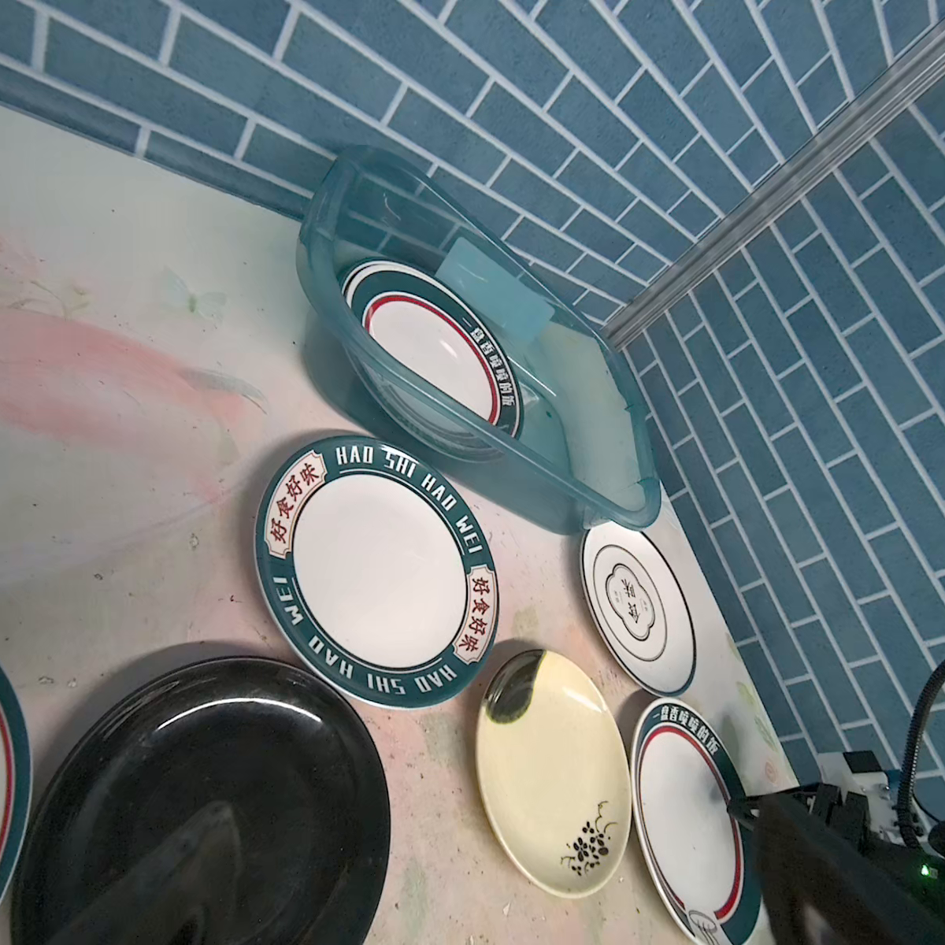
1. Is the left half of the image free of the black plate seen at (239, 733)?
no
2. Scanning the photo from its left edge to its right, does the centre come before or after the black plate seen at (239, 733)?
after
